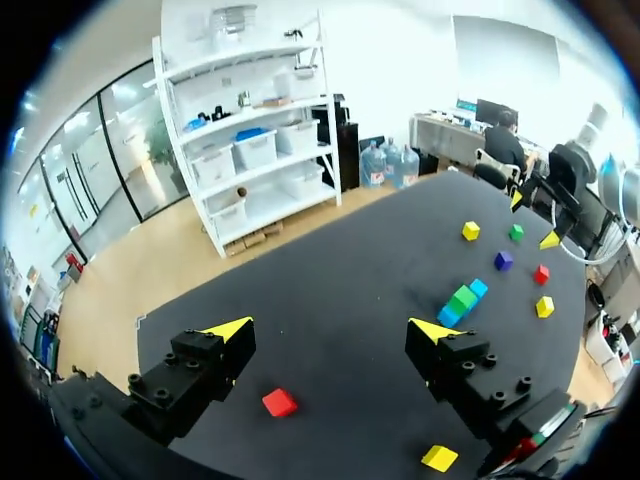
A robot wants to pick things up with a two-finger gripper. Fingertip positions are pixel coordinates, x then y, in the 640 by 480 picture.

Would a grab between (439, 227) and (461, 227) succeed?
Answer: No

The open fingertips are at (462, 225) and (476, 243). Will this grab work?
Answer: Yes

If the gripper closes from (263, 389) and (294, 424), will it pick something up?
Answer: Yes

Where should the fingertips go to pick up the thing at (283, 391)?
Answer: [[266, 413], [298, 394]]

